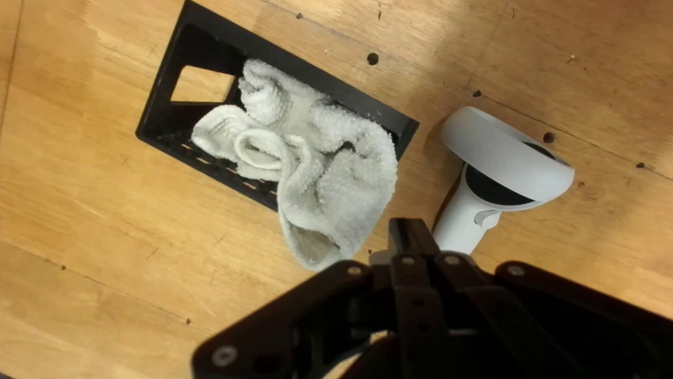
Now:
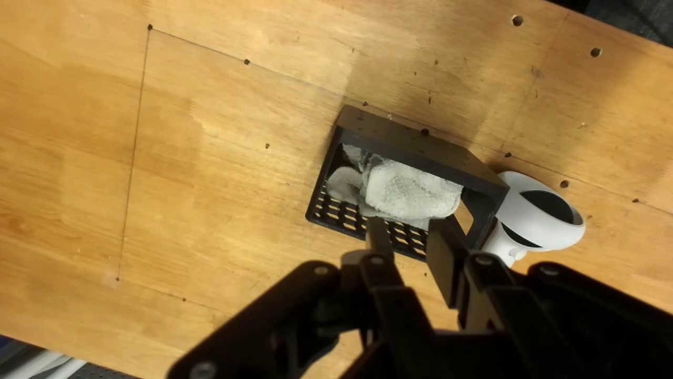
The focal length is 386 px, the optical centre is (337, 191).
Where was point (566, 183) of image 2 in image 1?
[550, 137]
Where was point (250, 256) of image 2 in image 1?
[148, 213]
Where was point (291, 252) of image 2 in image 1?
[200, 211]
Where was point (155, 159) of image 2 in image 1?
[38, 76]
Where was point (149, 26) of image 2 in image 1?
out of view
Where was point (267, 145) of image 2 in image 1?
hidden
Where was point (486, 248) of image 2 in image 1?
[445, 215]
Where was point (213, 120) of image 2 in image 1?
[111, 27]
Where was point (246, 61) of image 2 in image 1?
out of view
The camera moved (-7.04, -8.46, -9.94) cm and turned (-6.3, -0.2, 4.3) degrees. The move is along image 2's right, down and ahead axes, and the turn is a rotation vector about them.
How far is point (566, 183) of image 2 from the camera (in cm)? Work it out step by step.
In image 1: (550, 137)
Lens distortion: small
With the camera's turn undone = (550, 137) rotated by (6.3, 0.2, -4.3) degrees = (551, 76)
Shift in y = 76 - 183 = -107 px
Pixels from centre = 76 - 191 = -115 px
Depth = (focal length * move down - pixels from centre * move ahead) / shift = (386 * (-8.46) - (-115) * (-9.94)) / (-107) = (-3265.56 - 1143.1) / (-107) = -4408.66 / (-107) = 41.2 cm
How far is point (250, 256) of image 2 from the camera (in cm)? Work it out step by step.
In image 1: (148, 213)
Lens distortion: small
With the camera's turn undone = (148, 213) rotated by (6.3, 0.2, -4.3) degrees = (151, 185)
Shift in x = 151 - 250 = -99 px
Pixels from centre = 151 - 337 = -186 px
Depth = (focal length * move right - pixels from centre * move ahead) / shift = (386 * (-7.04) - (-186) * (-9.94)) / (-99) = (-2717.44 - 1848.84) / (-99) = -4566.28 / (-99) = 46.1 cm
